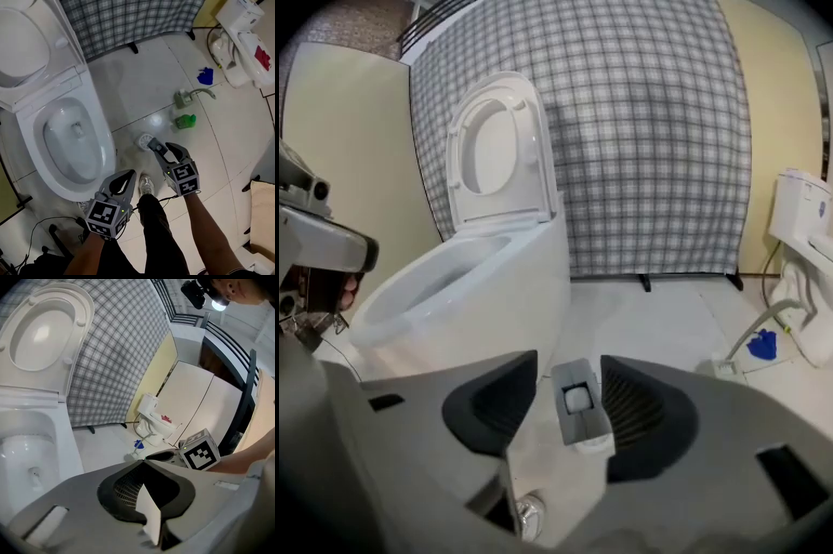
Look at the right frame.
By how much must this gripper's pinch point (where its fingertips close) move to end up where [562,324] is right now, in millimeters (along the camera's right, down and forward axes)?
(26, 145, 548)

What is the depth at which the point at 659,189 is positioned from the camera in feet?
1.831

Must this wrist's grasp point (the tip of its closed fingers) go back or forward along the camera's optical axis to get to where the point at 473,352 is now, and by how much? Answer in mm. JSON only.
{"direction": "forward", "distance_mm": 120}

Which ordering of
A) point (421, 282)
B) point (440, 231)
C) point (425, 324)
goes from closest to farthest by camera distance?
point (425, 324) → point (421, 282) → point (440, 231)

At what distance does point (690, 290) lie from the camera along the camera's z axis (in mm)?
686

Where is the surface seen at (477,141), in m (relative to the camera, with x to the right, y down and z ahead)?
(-0.287, -0.479, 0.456)

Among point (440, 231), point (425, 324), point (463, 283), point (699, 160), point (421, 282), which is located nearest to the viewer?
point (425, 324)

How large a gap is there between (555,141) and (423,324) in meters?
0.748

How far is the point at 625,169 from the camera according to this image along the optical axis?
558mm

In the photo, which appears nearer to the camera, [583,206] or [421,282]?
[421,282]

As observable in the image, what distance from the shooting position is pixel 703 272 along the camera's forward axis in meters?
0.760

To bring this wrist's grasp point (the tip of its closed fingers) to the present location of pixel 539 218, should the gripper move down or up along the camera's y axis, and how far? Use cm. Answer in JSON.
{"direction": "up", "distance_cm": 22.0}

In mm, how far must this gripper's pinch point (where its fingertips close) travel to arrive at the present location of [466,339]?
173

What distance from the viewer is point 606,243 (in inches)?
29.75

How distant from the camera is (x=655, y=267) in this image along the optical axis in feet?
2.464

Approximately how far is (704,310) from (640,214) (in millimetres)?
530

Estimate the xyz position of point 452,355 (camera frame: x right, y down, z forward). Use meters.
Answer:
(-0.144, 0.108, 0.196)

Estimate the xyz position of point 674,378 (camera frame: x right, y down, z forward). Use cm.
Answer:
(4.8, 4.3, 5.1)

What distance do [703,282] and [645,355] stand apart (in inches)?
23.52

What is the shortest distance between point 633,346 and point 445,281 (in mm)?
669

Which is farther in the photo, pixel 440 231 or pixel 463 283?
pixel 440 231

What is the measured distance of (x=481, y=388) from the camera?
0.053m

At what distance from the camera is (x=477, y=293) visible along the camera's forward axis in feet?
0.738

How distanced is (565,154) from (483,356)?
73.9cm

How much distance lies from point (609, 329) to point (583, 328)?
106 millimetres

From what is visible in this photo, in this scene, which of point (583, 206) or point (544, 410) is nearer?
point (544, 410)

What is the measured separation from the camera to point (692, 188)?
1.659 feet
